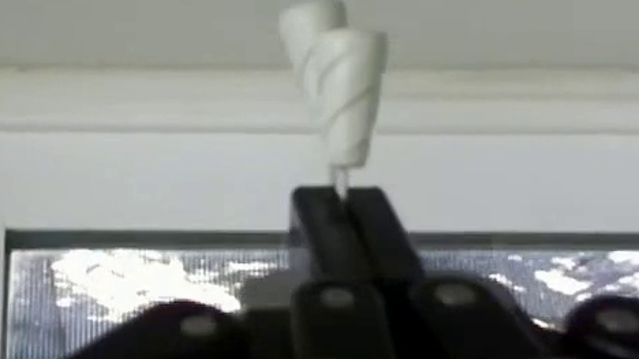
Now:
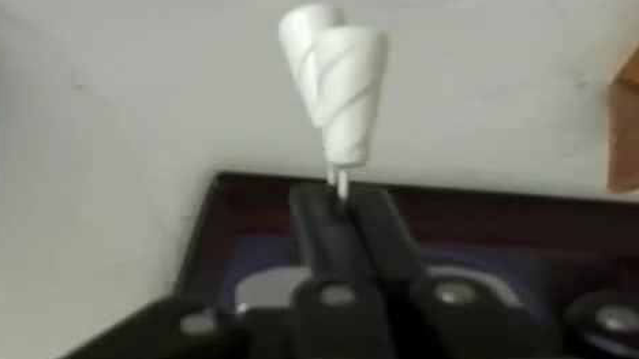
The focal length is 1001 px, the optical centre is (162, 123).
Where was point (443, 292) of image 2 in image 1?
on the gripper
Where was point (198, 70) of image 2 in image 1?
out of view
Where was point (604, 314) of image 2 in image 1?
on the gripper
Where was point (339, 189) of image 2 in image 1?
on the gripper
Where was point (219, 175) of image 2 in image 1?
out of view
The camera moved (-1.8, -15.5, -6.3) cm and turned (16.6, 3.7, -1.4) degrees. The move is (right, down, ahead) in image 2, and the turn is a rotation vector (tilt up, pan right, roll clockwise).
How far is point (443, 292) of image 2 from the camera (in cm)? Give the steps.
In image 1: it moves with the camera, so can't triangulate
Estimated depth ≈ 12.9 cm
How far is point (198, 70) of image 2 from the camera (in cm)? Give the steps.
In image 1: out of view, so can't triangulate
Estimated depth ≈ 21.4 cm
